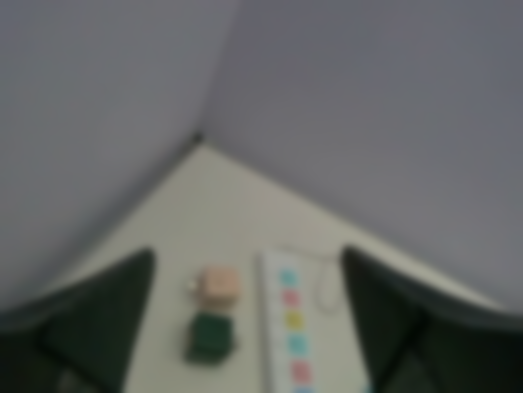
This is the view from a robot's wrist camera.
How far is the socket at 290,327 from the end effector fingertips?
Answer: 17.1 inches
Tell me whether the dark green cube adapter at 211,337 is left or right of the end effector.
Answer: left
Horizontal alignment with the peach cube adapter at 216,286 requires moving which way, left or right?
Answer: left
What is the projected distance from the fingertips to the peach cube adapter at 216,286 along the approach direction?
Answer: 6.0 inches
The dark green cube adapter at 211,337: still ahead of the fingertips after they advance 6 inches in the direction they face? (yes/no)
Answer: no
